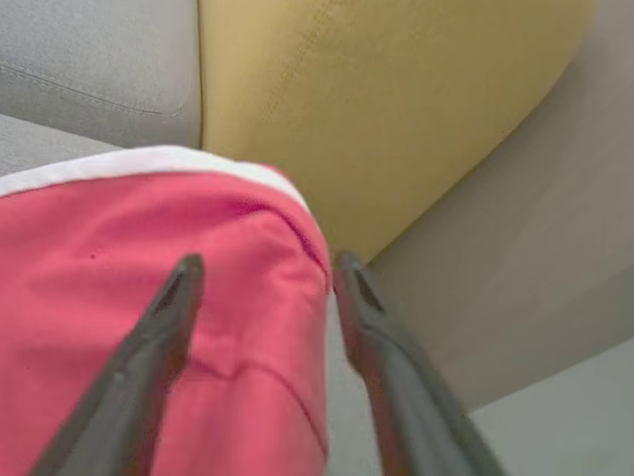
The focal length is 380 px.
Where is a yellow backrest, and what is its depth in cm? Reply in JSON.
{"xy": [368, 48], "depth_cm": 34.0}
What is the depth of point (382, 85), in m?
0.364
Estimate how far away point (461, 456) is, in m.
0.057
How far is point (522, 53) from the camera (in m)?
0.357
